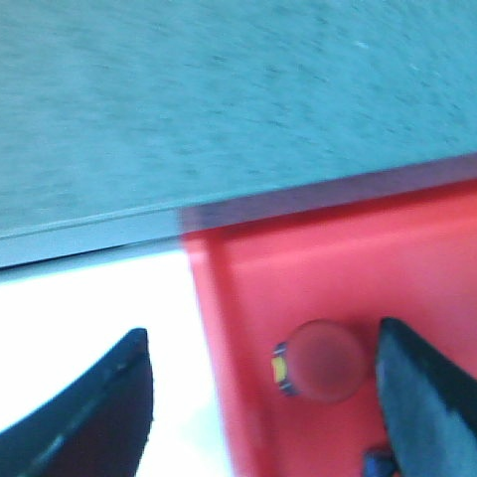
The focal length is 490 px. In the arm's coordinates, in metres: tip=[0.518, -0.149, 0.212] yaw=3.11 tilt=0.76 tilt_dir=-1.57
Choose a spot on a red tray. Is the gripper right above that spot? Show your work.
Red tray: pixel (474, 260)
Where the gripper would land: (282, 404)
Offset right in the image ≈ 0.125 m
Offset up in the image ≈ 0.081 m
Image right, in the arm's axes = (cos(yaw), sin(yaw)) = (cos(3.11), sin(3.11)) = (-1.000, 0.032)
Image up, in the arm's axes = (-sin(yaw), cos(yaw)) = (-0.032, -1.000)
Move = offset right × image right + offset up × image up = 0.125 × (-1.000, 0.032) + 0.081 × (-0.032, -1.000) = (-0.128, -0.077) m
Target = tip + move = (0.518, -0.149) + (-0.128, -0.077) = (0.390, -0.226) m
Distance to move = √((-0.128)² + (-0.077)²) = 0.149 m
Lined up (within 0.02 m)? 0.149 ≥ 0.02, so no
